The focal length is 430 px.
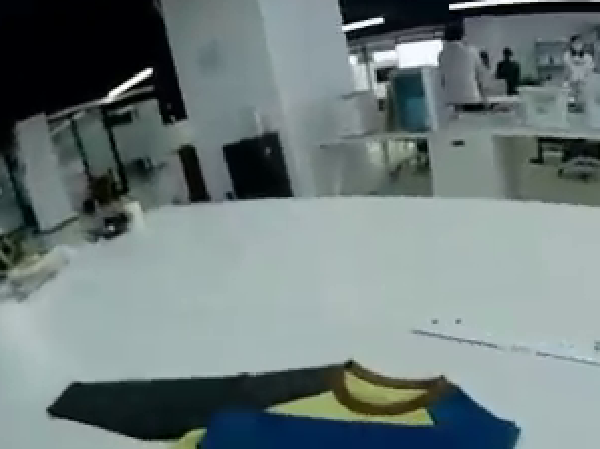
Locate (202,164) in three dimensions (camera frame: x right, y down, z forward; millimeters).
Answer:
(-832, -537, 3600)

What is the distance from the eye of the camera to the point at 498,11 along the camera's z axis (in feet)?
21.704

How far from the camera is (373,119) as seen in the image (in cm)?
274.0

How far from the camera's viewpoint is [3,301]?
1.252 m

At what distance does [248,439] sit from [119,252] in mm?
1104

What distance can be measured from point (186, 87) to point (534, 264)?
3.288 m

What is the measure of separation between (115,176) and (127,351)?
826.7 cm

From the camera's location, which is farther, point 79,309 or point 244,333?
point 79,309

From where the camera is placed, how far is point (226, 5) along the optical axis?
284.3cm

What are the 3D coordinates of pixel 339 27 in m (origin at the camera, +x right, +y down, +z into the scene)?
(0.314, -1.706, 3.372)

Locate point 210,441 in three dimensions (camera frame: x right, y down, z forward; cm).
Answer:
(-10.2, 23.6, 41.9)

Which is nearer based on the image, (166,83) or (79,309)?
(79,309)

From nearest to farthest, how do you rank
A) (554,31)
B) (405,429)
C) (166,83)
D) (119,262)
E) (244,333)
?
(405,429) < (244,333) < (119,262) < (166,83) < (554,31)

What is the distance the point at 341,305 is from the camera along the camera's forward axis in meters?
0.676

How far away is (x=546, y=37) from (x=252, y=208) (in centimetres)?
751.1

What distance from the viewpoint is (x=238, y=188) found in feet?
9.836

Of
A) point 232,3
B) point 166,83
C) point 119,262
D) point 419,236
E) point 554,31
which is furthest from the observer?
point 554,31

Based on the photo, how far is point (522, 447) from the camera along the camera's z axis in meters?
0.322

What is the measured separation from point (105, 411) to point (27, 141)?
26.466 feet

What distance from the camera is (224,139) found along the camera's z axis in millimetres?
3342

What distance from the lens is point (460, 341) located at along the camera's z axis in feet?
1.677

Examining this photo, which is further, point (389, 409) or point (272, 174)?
point (272, 174)

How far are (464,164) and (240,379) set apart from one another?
6.928 ft
